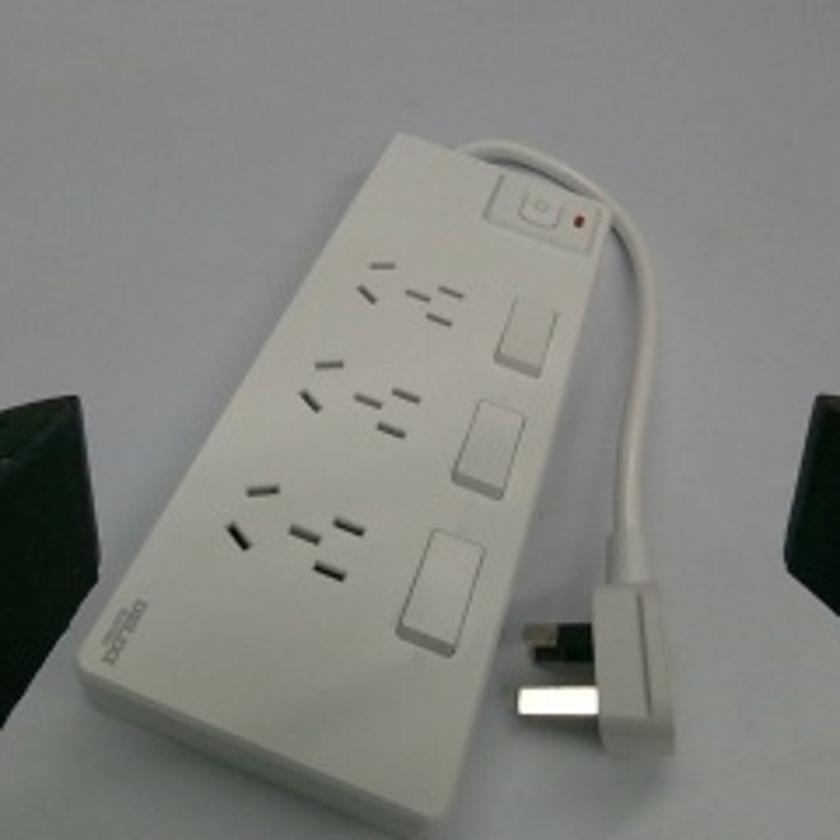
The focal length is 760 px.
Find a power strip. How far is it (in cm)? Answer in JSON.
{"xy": [351, 509], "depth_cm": 18.9}
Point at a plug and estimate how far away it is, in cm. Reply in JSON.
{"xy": [603, 673], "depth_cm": 16.9}
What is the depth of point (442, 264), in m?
0.242
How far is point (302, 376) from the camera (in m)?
0.210
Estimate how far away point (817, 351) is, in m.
0.279
